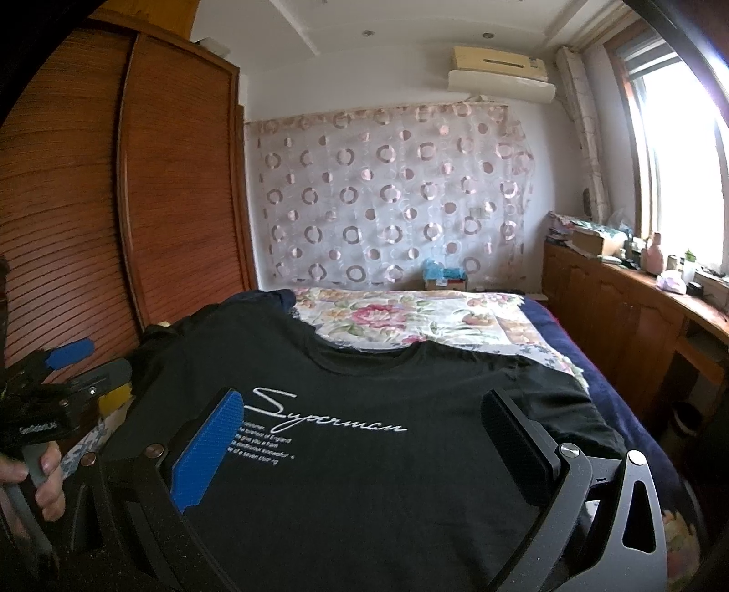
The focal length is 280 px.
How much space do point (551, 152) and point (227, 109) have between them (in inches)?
89.13

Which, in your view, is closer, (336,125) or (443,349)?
(443,349)

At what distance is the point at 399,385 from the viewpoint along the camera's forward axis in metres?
0.36

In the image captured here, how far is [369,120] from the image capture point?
1787mm

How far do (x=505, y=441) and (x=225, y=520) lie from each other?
0.23m

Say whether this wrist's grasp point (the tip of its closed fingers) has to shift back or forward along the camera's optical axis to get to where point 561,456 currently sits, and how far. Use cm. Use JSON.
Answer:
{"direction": "back", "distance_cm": 6.7}

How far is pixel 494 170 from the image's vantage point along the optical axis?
175.5cm

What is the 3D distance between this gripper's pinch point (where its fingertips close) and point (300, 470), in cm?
17.0

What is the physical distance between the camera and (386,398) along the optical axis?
1.102 feet

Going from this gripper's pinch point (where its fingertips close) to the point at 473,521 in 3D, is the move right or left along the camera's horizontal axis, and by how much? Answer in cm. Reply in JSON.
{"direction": "right", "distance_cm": 8.6}

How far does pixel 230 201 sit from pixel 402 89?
1.57 metres

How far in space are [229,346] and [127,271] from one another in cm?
67.3

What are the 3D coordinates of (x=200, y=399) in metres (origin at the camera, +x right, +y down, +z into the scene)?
(-0.200, 0.110, 0.293)

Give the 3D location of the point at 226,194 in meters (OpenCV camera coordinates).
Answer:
(-0.660, -0.551, 1.161)

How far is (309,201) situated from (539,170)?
184.9cm

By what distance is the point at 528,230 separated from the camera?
1.86 m

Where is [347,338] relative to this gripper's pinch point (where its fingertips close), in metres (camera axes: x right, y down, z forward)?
(-0.062, 0.074, 0.946)

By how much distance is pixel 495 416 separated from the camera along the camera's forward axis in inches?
3.66

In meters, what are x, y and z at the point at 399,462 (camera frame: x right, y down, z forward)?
(0.034, 0.146, 0.239)

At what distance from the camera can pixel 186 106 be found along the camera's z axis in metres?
0.76

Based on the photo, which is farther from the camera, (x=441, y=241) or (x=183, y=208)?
(x=441, y=241)

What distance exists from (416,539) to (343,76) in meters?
2.56

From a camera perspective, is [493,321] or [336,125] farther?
[336,125]

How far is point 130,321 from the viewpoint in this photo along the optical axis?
0.71 metres

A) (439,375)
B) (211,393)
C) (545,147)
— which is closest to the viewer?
(211,393)

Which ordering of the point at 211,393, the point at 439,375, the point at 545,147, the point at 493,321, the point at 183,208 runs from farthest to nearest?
the point at 545,147, the point at 493,321, the point at 183,208, the point at 439,375, the point at 211,393

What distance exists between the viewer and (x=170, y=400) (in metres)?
0.27
